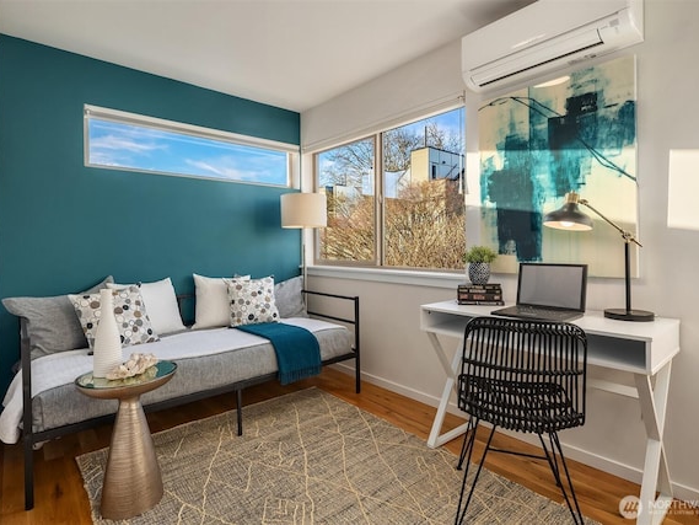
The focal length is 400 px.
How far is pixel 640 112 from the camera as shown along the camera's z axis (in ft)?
6.32

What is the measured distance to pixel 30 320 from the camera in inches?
94.9

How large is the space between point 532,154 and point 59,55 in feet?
10.3

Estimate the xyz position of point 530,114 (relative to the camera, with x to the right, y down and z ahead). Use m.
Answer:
(1.01, -0.83, 2.28)

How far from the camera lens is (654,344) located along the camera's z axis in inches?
60.5

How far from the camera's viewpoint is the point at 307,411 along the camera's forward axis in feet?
9.08

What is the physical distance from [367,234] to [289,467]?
203 cm

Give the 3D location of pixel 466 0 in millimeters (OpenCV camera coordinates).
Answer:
(640, -1438, 2227)

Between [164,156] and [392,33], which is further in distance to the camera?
[164,156]

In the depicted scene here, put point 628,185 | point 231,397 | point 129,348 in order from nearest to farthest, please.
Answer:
point 628,185, point 129,348, point 231,397

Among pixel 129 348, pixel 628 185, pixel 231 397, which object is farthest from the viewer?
pixel 231 397

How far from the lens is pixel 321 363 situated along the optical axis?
2.90 meters

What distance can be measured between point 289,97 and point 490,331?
288cm

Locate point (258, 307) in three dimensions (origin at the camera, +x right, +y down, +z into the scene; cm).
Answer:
(-73, 37, 321)

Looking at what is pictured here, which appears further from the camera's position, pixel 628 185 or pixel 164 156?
pixel 164 156

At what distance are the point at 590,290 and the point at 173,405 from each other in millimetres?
2351

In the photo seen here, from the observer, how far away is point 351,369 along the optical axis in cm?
357

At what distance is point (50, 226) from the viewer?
8.80 feet

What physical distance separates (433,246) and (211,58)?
2104 mm

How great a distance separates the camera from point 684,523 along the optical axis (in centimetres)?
170

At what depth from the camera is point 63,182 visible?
8.96 ft

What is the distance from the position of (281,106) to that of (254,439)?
2.95 m

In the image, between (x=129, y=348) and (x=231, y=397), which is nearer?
(x=129, y=348)
